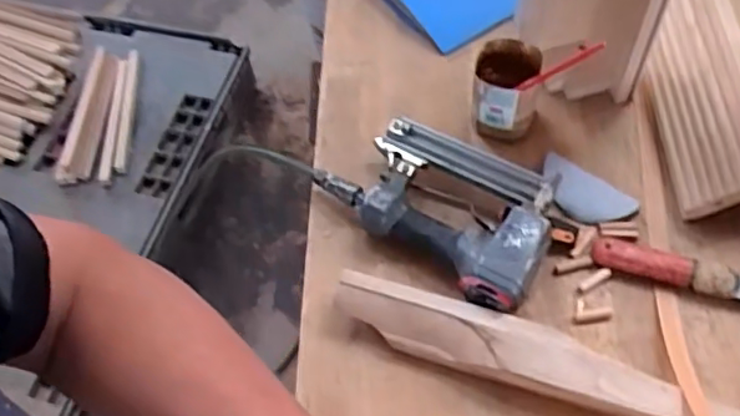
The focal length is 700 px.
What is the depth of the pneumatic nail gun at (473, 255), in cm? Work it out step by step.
Edges: (316, 169), (535, 267)
Actual size: about 26.3 cm
Size in the image = sqrt((535 - 316)^2 + (267 - 169)^2) = 240 px
Distance from the camera = focal length * actual size / size in the image = 700 * 26.3 / 240 = 76.7 cm
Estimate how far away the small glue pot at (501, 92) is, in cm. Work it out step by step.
Edges: (513, 38), (499, 139)
Actual size: about 12.1 cm
Size in the image = sqrt((513 - 499)^2 + (139 - 38)^2) = 102 px
Distance from the camera = focal length * actual size / size in the image = 700 * 12.1 / 102 = 83.0 cm
